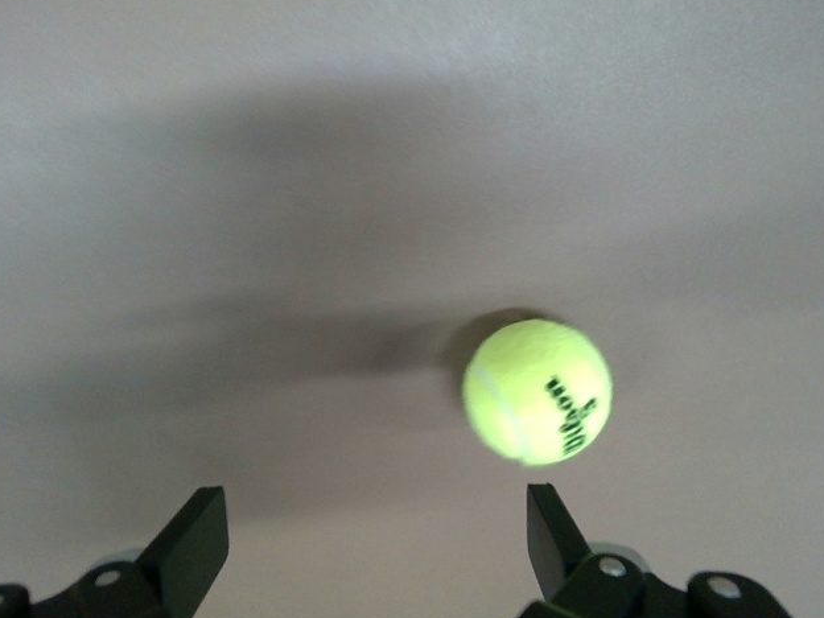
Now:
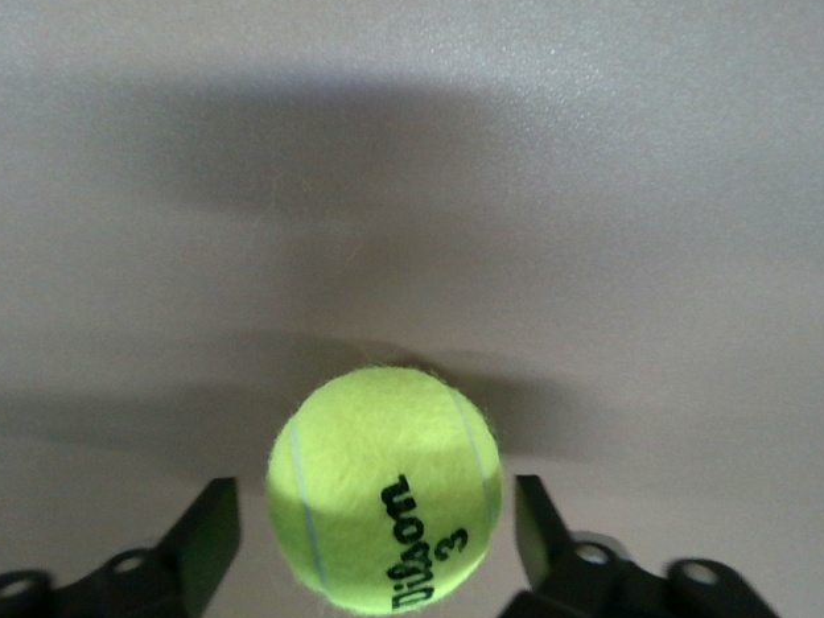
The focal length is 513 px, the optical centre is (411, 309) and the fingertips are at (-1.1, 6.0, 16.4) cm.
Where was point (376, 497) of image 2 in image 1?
[541, 389]
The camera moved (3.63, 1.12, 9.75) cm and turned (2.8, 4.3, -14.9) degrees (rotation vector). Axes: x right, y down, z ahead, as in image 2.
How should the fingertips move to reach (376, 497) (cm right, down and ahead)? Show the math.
In image 1: (541, 389)
Lens distortion: small
Corrected for the turn = (541, 389) rotated by (-2.8, -4.3, 14.9) degrees = (474, 439)
Shift in x = 474 - 376 = 98 px
Pixels from centre = 474 - 411 = 63 px
Depth = (focal length * move right - pixels from centre * move ahead) / shift = (513 * 3.63 - 63 * 9.75) / 98 = (1862.19 - 614.25) / 98 = 1247.94 / 98 = 12.7 cm
Right of the camera = (x - centre x) * depth / focal length = (376 - 411) * 12.7 / 513 = -0.9 cm
Down from the camera = (y - centre y) * depth / focal length = (497 - 309) * 12.7 / 513 = 4.7 cm
Offset = (right, down, depth) - fingertips = (-0.9, 4.7, 12.7) - (-1.1, 6.0, 16.4) = (0.2, -1.3, -3.7) cm
Between the fingers? maybe
